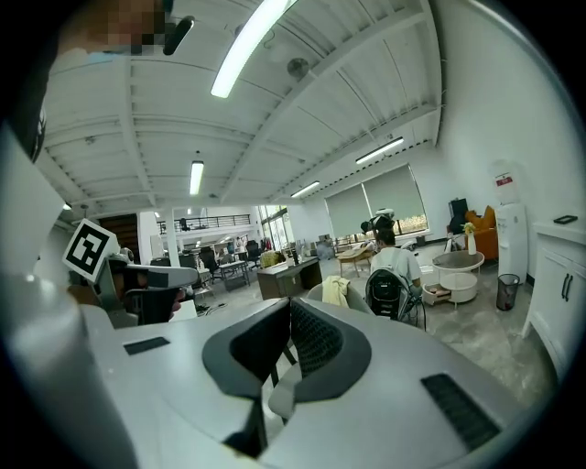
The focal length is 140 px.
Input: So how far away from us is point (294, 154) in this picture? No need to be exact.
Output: Point (294, 154) sits about 276 cm away.
